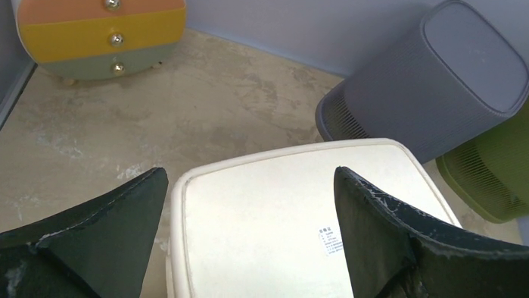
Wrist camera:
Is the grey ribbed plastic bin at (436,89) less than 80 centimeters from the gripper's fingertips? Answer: Yes.
